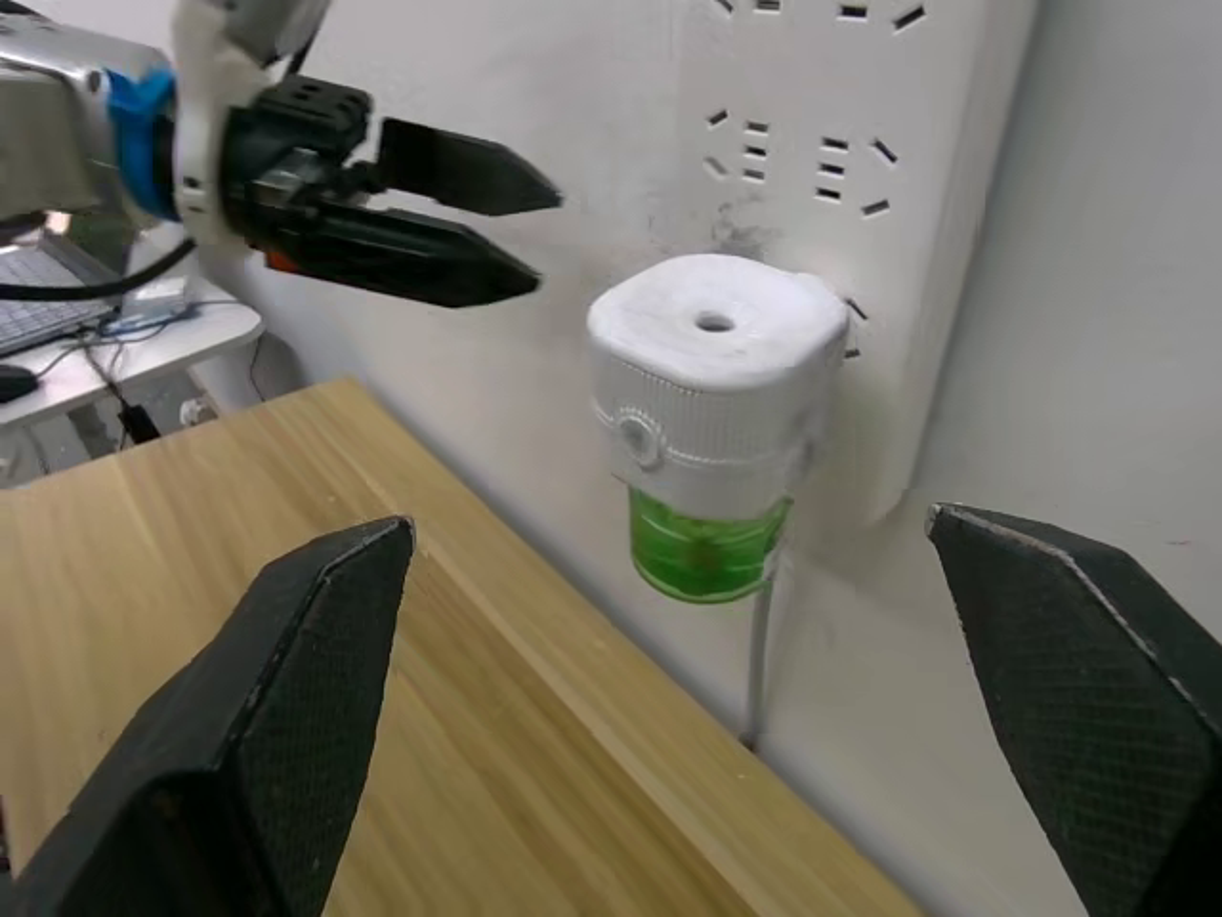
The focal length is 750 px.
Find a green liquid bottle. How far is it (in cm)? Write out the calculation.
Pixel: (701, 562)
Edges: (633, 544), (772, 553)
Size in the image = √((772 - 633)² + (553 - 544)²) = 139 px
Real size ≈ 4.2 cm
Distance from the camera = focal length × real size / size in the image = 750 × 4.2 / 139 = 22.7 cm
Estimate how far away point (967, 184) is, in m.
0.161
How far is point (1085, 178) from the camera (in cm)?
16.3
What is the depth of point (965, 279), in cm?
19.1
